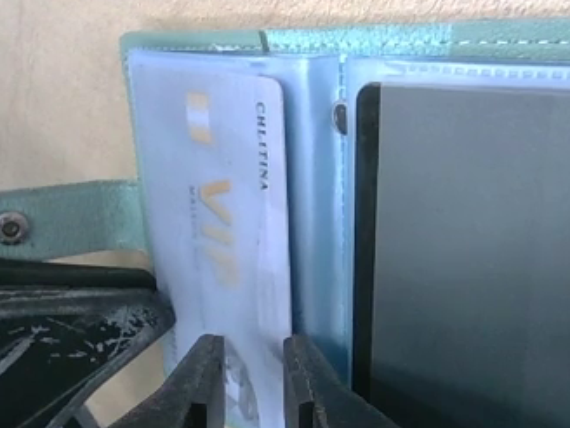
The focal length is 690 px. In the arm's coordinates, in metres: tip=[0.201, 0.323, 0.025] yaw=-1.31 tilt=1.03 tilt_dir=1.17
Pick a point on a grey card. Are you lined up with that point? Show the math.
Grey card: at (534, 221)
Spot straight below the gripper: (270, 342)
Gap right in the image ≈ 0.060 m
Gap up in the image ≈ 0.040 m
Image right, in the arm's axes = (cos(yaw), sin(yaw)) = (cos(-1.31), sin(-1.31)) = (0.258, -0.966)
Image up, in the arm's axes = (-sin(yaw), cos(yaw)) = (0.966, 0.258)
Move = gap right × image right + gap up × image up = 0.060 × (0.258, -0.966) + 0.040 × (0.966, 0.258) = (0.054, -0.048) m
Goal = tip + move = (0.201, 0.323) + (0.054, -0.048) = (0.255, 0.275) m
Length of the move = √(0.054² + (-0.048)²) = 0.072 m
Lined up (within 0.02 m)? 0.072 ≥ 0.02, so no
